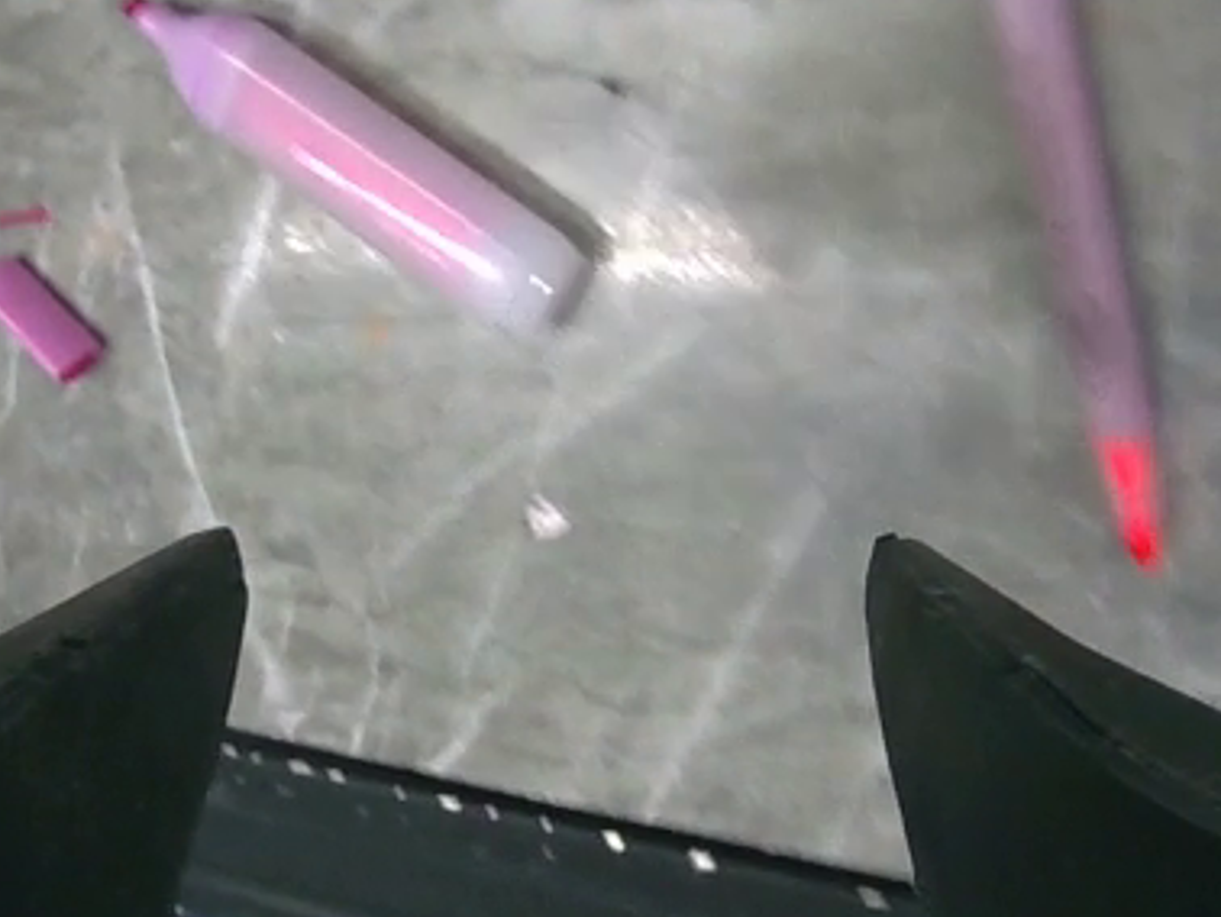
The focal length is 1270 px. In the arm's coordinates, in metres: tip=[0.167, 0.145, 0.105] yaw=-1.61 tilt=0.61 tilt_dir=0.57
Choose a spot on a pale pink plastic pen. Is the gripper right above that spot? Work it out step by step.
Pale pink plastic pen: pixel (434, 214)
Spot straight below the gripper: (765, 326)
Offset right in the picture: about -0.060 m
Offset up in the picture: about 0.020 m
Picture right, in the arm's axes = (cos(yaw), sin(yaw)) = (cos(-1.61), sin(-1.61)) = (-0.039, -0.999)
Picture up, in the arm's axes = (-sin(yaw), cos(yaw)) = (0.999, -0.039)
Move = offset right * picture right + offset up * picture up = -0.060 * (-0.039, -0.999) + 0.020 * (0.999, -0.039) = (0.022, 0.059) m
New position = tip + move = (0.167, 0.145) + (0.022, 0.059) = (0.189, 0.204) m
Distance to move = sqrt(0.022^2 + 0.059^2) = 0.063 m
Lined up (within 0.02 m)? 0.063 >= 0.02, so no
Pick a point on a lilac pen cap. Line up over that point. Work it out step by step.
Lilac pen cap: pixel (62, 343)
Spot straight below the gripper: (765, 326)
Offset right in the picture: about -0.157 m
Offset up in the picture: about -0.018 m
Picture right, in the arm's axes = (cos(yaw), sin(yaw)) = (cos(-1.61), sin(-1.61)) = (-0.039, -0.999)
Picture up, in the arm's axes = (-sin(yaw), cos(yaw)) = (0.999, -0.039)
Move = offset right * picture right + offset up * picture up = -0.157 * (-0.039, -0.999) + (-0.018) * (0.999, -0.039) = (-0.012, 0.158) m
New position = tip + move = (0.167, 0.145) + (-0.012, 0.158) = (0.155, 0.303) m
Distance to move = sqrt((-0.012)^2 + 0.158^2) = 0.158 m
Lined up to begin with (within 0.02 m)? 0.158 >= 0.02, so no
